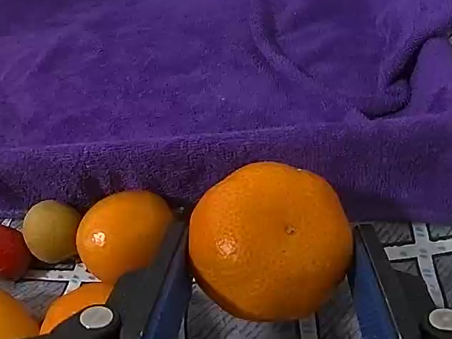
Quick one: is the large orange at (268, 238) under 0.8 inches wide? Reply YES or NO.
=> NO
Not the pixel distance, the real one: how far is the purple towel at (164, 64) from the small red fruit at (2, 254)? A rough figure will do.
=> approximately 5 inches
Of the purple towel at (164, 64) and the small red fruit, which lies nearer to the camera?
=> the small red fruit
